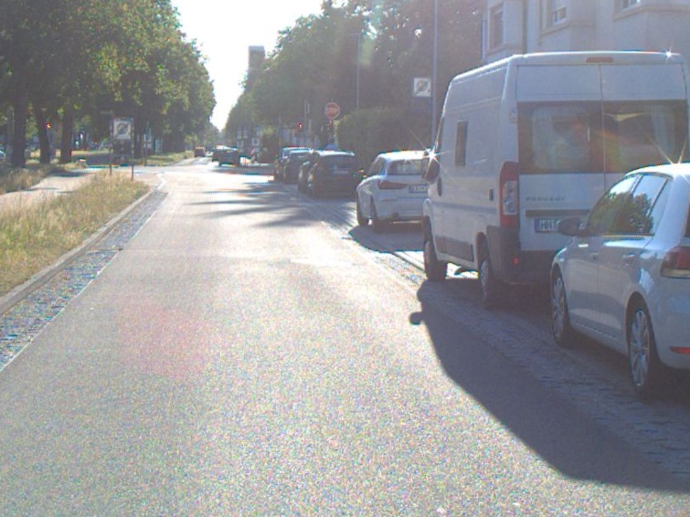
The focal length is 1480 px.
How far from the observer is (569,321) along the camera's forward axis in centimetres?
1221

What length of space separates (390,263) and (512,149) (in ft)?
21.8

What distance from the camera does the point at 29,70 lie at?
56569mm

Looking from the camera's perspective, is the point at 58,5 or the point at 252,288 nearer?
the point at 252,288

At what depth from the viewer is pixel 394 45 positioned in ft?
260

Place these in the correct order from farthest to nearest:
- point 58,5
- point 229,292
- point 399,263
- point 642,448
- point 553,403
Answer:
point 58,5 > point 399,263 > point 229,292 > point 553,403 > point 642,448

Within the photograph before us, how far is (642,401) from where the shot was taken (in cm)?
942

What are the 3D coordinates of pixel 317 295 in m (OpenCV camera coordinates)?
(-0.28, 0.36, 15.32)

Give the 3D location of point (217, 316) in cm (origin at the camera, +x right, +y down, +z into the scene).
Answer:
(-114, 49, 1318)

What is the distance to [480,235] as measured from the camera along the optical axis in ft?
51.3

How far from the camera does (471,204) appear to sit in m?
15.9

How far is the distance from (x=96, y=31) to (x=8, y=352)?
1836 inches

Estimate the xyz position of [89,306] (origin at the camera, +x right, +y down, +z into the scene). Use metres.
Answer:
(-2.45, 0.44, 14.05)

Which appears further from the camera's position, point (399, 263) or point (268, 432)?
point (399, 263)

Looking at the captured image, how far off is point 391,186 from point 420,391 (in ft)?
61.0

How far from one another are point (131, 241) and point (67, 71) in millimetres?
32442

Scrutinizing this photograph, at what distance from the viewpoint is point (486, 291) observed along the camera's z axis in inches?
610

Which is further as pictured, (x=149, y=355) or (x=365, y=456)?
(x=149, y=355)

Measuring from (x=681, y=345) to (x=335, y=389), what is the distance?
213cm

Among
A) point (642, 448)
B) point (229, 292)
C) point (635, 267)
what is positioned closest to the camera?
point (642, 448)

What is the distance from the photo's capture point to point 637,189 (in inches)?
417

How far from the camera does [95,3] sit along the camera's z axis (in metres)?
58.9

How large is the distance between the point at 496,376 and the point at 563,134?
492 cm
